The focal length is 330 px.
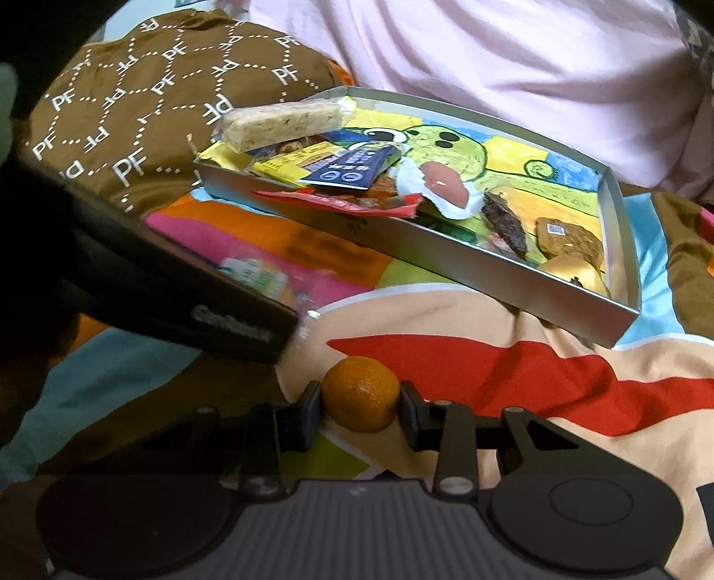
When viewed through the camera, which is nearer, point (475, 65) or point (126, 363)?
point (126, 363)

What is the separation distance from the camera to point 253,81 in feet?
0.895

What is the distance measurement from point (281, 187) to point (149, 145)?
0.156m

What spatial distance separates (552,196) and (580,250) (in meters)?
0.095

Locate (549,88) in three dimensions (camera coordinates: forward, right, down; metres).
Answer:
(0.316, 0.253, -0.298)

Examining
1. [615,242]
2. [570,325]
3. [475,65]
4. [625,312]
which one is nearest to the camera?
[625,312]

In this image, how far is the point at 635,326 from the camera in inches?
6.96

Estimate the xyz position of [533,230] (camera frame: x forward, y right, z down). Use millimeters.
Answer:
(226, 134, -61)

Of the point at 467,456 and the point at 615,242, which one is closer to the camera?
the point at 467,456

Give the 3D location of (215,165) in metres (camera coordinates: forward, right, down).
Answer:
(0.238, -0.121, -0.121)

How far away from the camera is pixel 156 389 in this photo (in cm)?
14.4

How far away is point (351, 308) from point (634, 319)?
0.542 feet

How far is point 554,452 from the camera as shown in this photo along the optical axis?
0.205 feet

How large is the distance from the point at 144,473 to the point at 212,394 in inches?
4.15

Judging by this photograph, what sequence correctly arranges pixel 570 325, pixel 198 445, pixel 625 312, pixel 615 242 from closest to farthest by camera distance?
pixel 198 445, pixel 625 312, pixel 570 325, pixel 615 242

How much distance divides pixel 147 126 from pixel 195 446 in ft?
1.000

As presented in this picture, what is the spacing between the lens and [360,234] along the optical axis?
0.204 meters

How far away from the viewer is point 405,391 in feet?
0.408

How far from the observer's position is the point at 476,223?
22.3 centimetres

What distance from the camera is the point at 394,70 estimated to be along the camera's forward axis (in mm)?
375

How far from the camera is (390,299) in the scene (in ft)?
0.629

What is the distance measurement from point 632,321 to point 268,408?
183mm

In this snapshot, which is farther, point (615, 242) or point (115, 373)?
point (615, 242)
